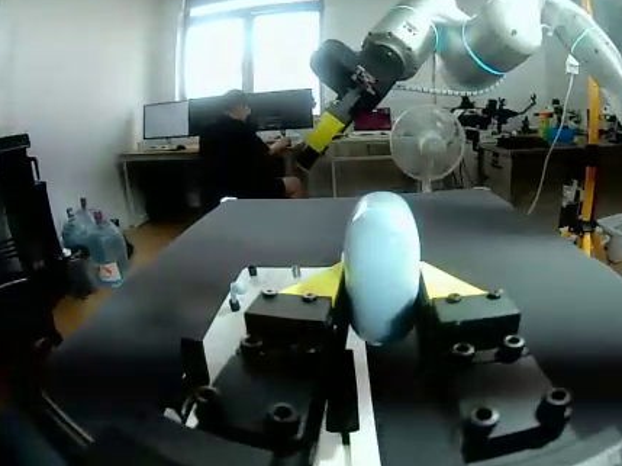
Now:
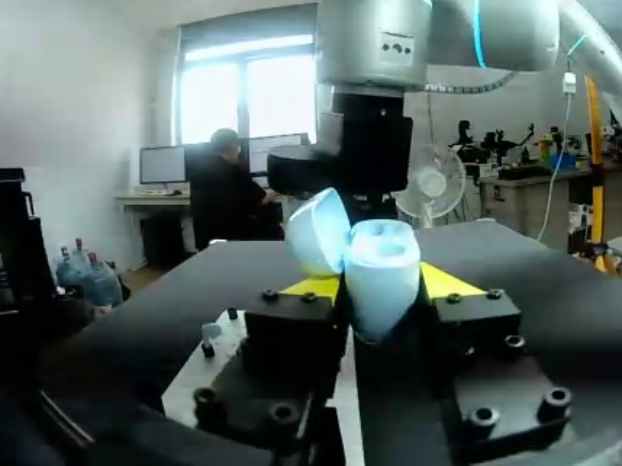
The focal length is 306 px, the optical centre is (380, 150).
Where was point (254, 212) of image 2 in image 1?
[258, 167]
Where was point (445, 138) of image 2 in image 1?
[448, 100]
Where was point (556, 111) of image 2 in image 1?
[559, 83]
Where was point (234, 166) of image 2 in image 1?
[239, 123]
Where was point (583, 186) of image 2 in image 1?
[579, 162]
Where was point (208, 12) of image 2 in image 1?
out of view
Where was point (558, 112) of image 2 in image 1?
[561, 85]
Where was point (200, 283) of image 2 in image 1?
[217, 242]
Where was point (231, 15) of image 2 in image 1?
out of view
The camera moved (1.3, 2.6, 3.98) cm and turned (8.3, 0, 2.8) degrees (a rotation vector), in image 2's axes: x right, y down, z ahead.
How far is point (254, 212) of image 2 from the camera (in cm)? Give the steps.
Match in image 1: (258, 167)
Lens distortion: too large to triangulate
Estimated depth ~ 171.9 cm
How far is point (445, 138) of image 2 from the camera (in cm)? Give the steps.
Match in image 1: (448, 100)
Lens distortion: small
Corrected for the turn = (448, 100) rotated by (-8.3, 0, -2.8) degrees = (446, 142)
Disparity in y = 142 - 138 = 4 px, too small to triangulate
Estimated depth ~ 283.4 cm
